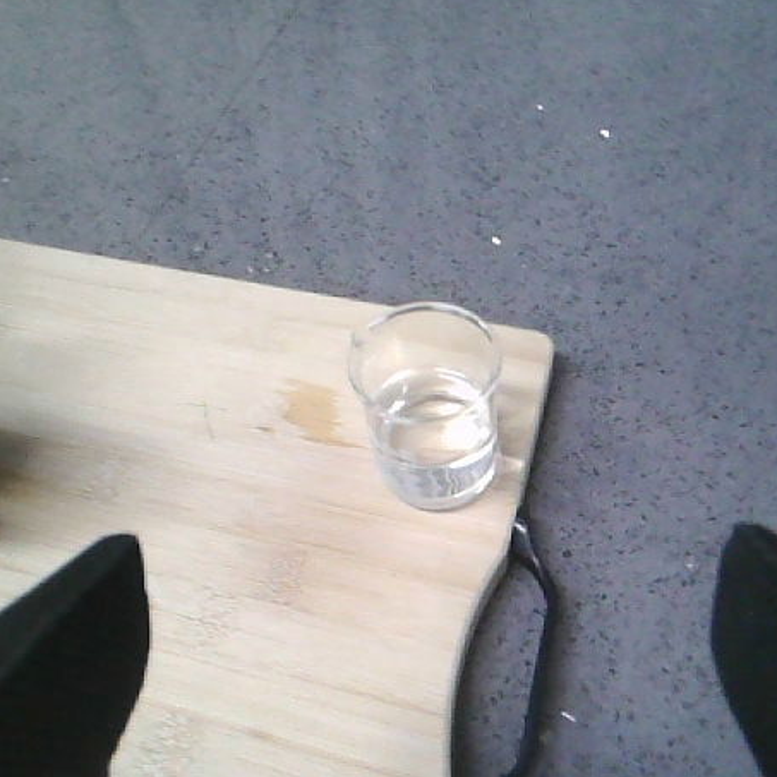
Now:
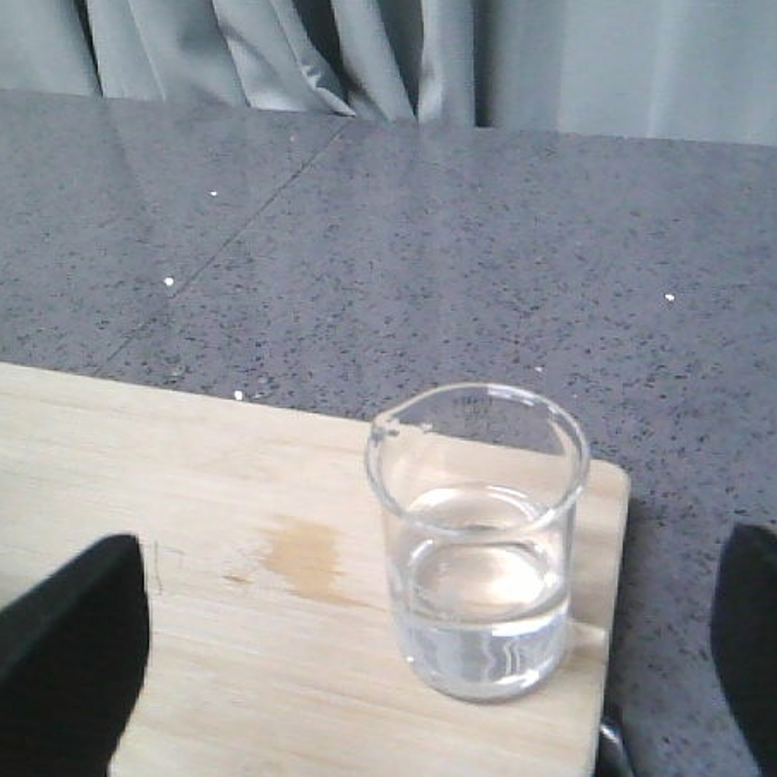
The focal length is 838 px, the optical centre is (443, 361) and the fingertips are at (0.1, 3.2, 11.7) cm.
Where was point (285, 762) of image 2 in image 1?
[308, 550]
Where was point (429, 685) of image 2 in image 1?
[400, 500]
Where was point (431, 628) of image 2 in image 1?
[400, 468]
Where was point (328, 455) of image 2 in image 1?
[325, 329]
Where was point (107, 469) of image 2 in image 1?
[158, 343]
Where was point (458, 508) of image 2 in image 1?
[417, 385]
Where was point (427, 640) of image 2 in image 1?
[397, 475]
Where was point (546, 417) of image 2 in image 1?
[478, 328]
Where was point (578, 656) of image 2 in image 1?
[503, 479]
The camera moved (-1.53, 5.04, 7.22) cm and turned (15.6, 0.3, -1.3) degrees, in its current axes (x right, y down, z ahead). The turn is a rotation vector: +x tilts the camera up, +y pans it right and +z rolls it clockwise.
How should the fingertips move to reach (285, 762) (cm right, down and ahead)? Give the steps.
Match in image 1: (308, 550)
Lens distortion: too large to triangulate
Depth ≈ 18.9 cm
Right of the camera = (x − centre x) × depth ÷ focal length = (285 − 443) × 18.9 ÷ 838 = -3.6 cm
Down from the camera = (y − centre y) × depth ÷ focal length = (762 − 361) × 18.9 ÷ 838 = 9.0 cm
Offset = (right, down, depth) − fingertips = (-3.6, 9.0, 18.9) − (0.1, 3.2, 11.7) = (-3.7, 5.8, 7.2) cm
Would closing now pinch that exact spot? no
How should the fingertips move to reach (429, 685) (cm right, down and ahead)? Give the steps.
Match in image 1: (400, 500)
Lens distortion: small
With the camera's turn undone = (400, 500) rotated by (-15.6, -0.3, 1.3) degrees = (385, 751)
Shift in y = 751 − 685 = 66 px
Pixels from centre = 751 − 361 = 390 px
Depth = (focal length × move down − pixels from centre × move ahead) ÷ shift = (838 × 5.04 − 390 × 7.22) ÷ 66 = (4223.52 − 2815.8) ÷ 66 = 1407.72 ÷ 66 = 21.3 cm
Right of the camera = (x − centre x) × depth ÷ focal length = (429 − 443) × 21.3 ÷ 838 = -0.4 cm
Down from the camera = (y − centre y) × depth ÷ focal length = (685 − 361) × 21.3 ÷ 838 = 8.2 cm
Offset = (right, down, depth) − fingertips = (-0.4, 8.2, 21.3) − (0.1, 3.2, 11.7) = (-0.5, 5.0, 9.6) cm
Would closing now pinch that exact spot? no
